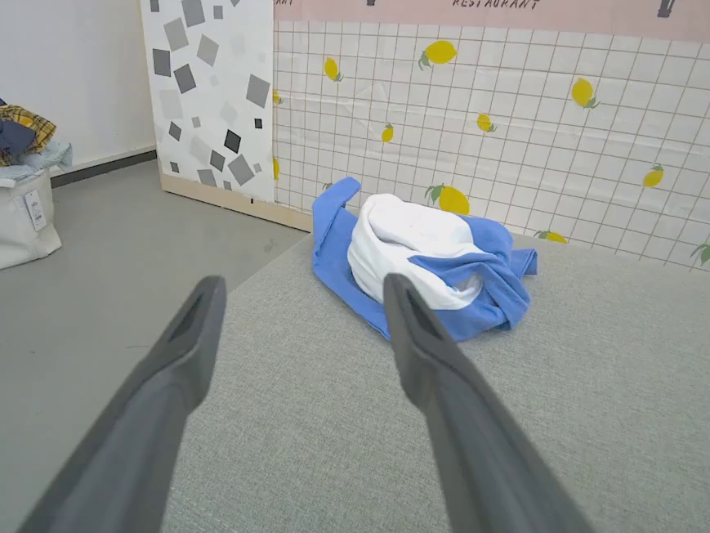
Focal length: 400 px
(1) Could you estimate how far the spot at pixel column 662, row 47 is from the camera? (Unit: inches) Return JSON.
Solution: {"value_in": 32.7}
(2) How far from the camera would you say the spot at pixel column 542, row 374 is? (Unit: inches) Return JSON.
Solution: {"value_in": 13.2}
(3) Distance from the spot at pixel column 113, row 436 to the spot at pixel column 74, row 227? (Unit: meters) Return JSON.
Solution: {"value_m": 1.538}
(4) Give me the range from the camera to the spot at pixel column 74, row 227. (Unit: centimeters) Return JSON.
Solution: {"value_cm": 126.6}
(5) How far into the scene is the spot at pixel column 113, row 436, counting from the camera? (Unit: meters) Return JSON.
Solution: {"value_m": 0.060}
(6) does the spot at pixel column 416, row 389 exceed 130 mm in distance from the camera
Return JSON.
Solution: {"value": false}
